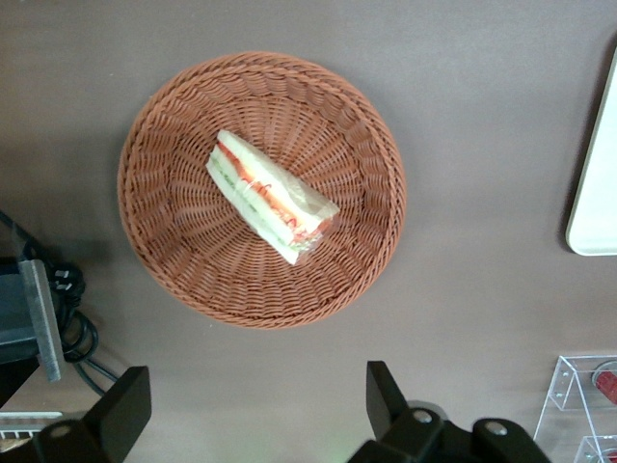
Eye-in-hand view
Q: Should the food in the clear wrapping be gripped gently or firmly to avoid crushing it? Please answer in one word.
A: Gently
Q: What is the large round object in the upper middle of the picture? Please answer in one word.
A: Basket
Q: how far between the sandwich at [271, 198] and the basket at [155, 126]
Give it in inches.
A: 5.2 inches
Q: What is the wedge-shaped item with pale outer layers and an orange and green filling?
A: A wrapped sandwich
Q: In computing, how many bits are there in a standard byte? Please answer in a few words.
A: Eight bits
